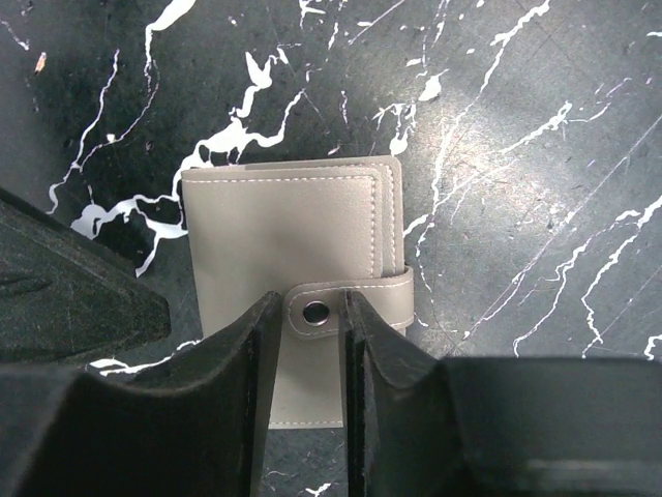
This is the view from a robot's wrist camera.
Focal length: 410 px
Out of the spot at pixel <236, 421> and the spot at pixel <293, 325>, which is closer in?

spot at pixel <236, 421>

How far is the spot at pixel <236, 421> to the spot at pixel <293, 325>? [cm] Leave out the unit.

9.0

Would you say the spot at pixel <618, 217> sits under 6cm away from the camera? Write 1 for yes and 0 for no.

0

So how far away from us is the spot at pixel <63, 208> in this picture? [cm] Leave out the unit.

16.8

What depth does the camera see the spot at pixel <154, 228> at? [cm] Leave out the unit.

16.6

Please report the distance between the lens and the spot at pixel <453, 182>. [cm] Leave out the unit.

15.0

